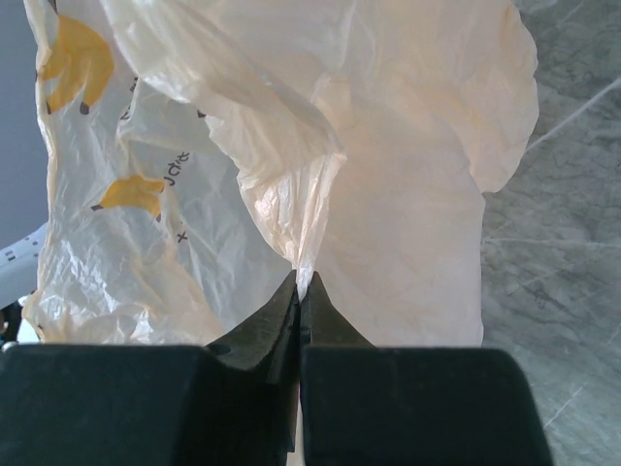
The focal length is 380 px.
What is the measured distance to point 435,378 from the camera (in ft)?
0.106

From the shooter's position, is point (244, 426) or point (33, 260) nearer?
point (244, 426)

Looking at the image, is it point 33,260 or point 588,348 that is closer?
point 588,348

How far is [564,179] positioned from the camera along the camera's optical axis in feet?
0.757

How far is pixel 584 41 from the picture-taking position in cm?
20.8

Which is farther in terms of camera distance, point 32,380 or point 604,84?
point 604,84

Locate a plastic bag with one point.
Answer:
[408, 222]

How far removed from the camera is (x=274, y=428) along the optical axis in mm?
61

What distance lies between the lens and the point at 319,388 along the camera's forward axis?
0.032m

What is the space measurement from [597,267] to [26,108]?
0.812m

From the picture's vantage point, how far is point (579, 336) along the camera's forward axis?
24.6 centimetres

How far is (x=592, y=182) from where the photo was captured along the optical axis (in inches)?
8.70

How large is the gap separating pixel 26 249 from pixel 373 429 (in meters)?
0.582

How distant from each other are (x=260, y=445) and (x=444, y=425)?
0.142 feet

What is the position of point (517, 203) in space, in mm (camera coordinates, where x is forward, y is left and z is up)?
(252, -133, 18)

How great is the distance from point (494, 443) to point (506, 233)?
26.2 centimetres

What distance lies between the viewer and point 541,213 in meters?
0.244

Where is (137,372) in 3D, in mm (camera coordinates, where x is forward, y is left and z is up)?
(33, 16, -12)
